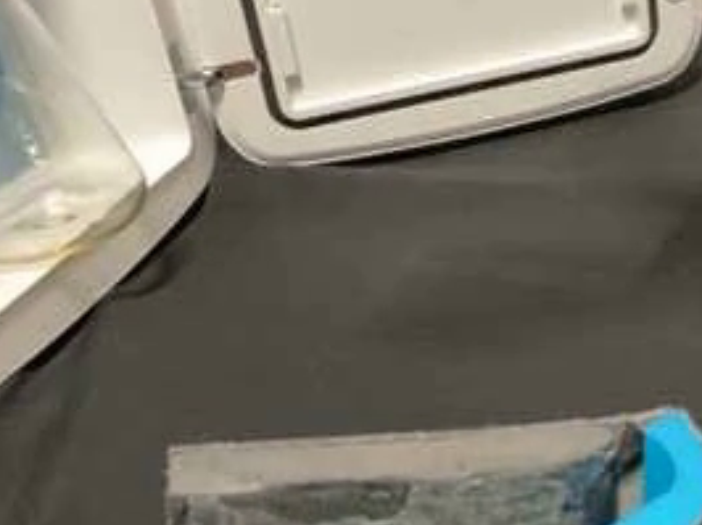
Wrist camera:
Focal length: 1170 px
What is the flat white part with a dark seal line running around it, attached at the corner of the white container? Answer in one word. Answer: Lid
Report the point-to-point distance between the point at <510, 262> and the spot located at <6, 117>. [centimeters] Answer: 20.8 cm
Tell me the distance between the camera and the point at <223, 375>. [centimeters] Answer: 44.3 cm
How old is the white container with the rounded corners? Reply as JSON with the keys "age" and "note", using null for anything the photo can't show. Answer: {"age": null, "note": "The container's age can't be told from the photo."}
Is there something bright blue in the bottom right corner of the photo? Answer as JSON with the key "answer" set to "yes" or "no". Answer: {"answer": "yes"}
